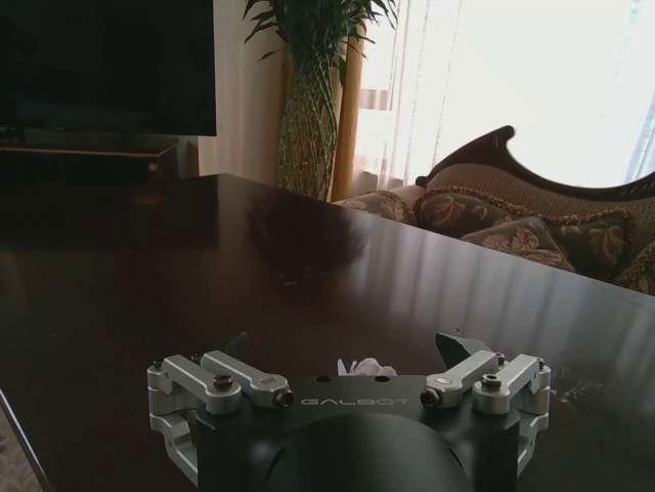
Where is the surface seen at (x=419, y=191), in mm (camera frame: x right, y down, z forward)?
(409, -250, 1729)

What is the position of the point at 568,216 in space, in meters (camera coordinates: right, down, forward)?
(0.816, -0.108, 1.332)

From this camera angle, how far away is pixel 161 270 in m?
0.362

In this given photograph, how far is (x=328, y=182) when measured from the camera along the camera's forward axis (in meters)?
2.136

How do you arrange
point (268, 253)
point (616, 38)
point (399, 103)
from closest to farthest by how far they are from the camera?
point (268, 253), point (616, 38), point (399, 103)

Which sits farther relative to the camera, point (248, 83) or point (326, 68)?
point (248, 83)

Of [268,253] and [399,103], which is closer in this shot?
[268,253]

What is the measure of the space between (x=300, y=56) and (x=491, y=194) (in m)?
1.106

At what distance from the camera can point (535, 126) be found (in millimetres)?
2003

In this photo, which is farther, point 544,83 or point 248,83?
point 248,83

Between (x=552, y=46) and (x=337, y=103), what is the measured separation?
1.193 metres

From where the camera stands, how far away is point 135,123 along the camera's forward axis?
2161mm

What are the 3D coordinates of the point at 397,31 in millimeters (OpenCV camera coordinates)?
(435, -1295, 2368)

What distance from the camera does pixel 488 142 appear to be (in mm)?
1617

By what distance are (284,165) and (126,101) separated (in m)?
0.910

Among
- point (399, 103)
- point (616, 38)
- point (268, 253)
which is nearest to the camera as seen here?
point (268, 253)

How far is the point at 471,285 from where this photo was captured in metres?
0.367

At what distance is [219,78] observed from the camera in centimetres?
243.8

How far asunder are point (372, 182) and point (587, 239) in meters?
1.638

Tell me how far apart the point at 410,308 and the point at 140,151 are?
2227mm

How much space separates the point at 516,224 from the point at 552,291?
106.4cm

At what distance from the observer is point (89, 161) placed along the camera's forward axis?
204.4 cm

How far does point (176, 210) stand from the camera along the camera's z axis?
1.742 ft
